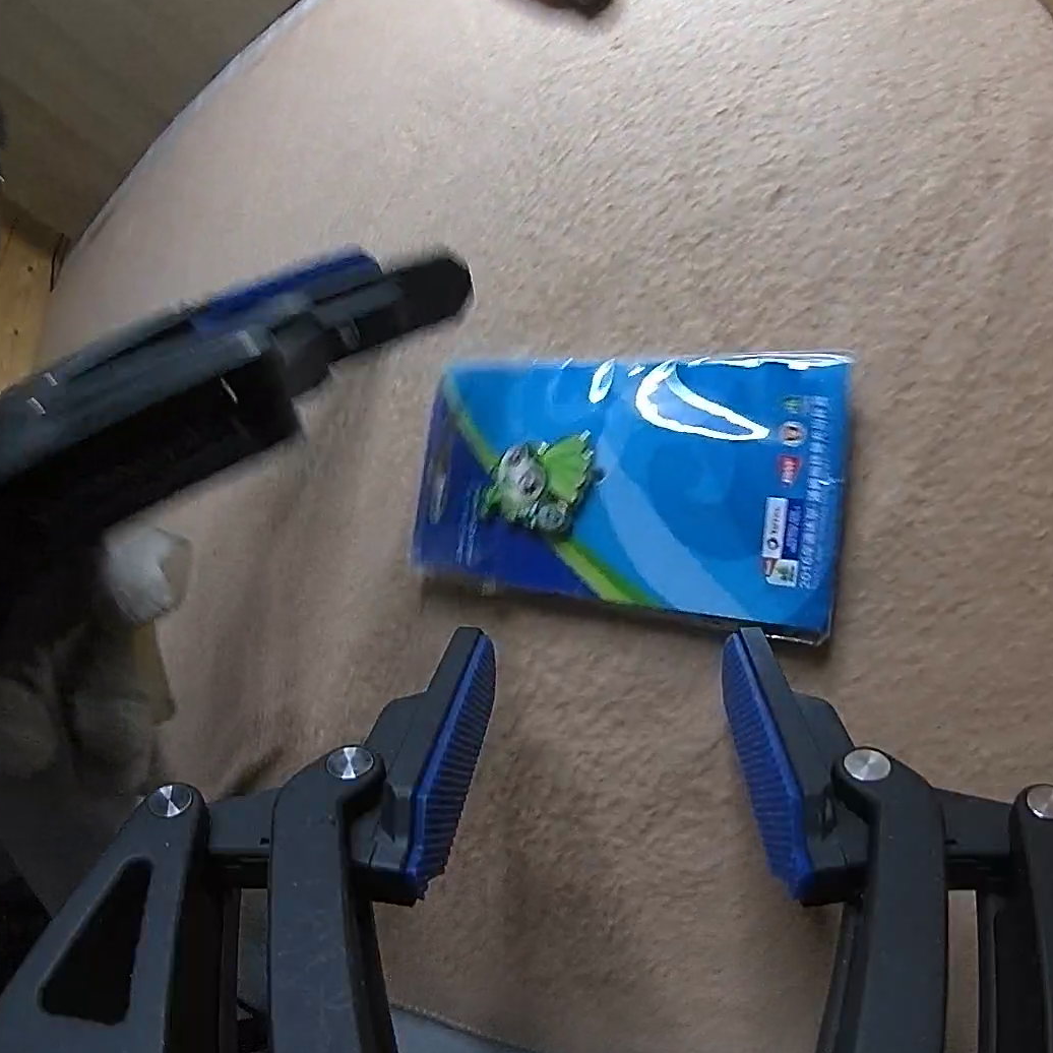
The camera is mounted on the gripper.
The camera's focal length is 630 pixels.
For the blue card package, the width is 0.057 metres.
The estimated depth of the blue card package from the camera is 0.139 metres.
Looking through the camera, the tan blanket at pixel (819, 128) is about 0.139 metres away.
